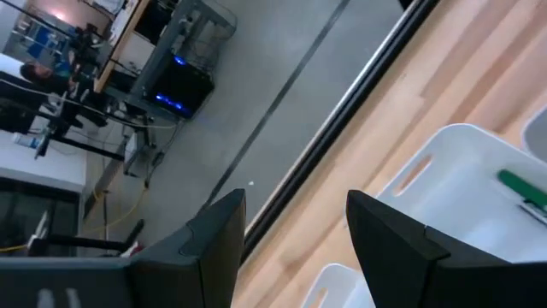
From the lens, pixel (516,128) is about 30 cm away.
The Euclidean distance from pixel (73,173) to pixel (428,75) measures 478 cm.
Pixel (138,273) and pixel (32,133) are 364 cm apart.
